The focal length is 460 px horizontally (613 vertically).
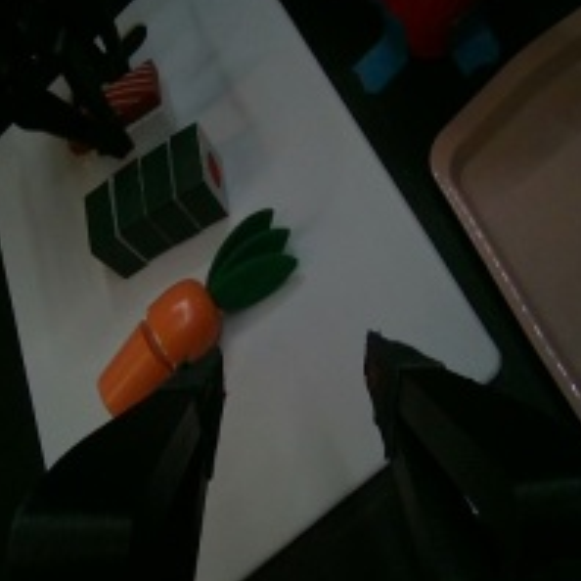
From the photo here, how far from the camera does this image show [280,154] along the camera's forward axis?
33.9 centimetres

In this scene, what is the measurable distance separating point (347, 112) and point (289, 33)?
0.268ft

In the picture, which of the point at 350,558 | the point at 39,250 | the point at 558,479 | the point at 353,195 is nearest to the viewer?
the point at 558,479

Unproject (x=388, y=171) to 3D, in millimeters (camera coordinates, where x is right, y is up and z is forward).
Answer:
(65, 59, 310)

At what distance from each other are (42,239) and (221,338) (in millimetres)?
196

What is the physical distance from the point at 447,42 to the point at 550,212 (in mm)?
110

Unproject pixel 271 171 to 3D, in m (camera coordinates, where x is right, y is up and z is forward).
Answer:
(-0.014, 0.065, 0.337)

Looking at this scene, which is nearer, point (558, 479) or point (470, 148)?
point (558, 479)

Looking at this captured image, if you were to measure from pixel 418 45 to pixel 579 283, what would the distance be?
154 millimetres

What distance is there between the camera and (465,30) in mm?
319

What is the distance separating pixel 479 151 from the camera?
29.3 cm

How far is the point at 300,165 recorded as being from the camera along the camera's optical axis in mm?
331

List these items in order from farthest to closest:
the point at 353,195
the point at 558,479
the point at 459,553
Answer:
the point at 353,195
the point at 459,553
the point at 558,479

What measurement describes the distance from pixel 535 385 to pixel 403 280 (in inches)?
3.28

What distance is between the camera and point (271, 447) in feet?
0.914

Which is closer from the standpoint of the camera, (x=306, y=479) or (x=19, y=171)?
(x=306, y=479)

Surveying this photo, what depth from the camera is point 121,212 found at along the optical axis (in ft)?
1.026

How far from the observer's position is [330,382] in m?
0.279

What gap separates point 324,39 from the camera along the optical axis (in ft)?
1.178

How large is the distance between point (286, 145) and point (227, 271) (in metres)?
0.095

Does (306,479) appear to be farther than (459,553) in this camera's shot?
Yes

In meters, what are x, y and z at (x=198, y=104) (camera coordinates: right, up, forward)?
(-0.076, 0.115, 0.378)

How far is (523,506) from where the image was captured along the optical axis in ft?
0.235
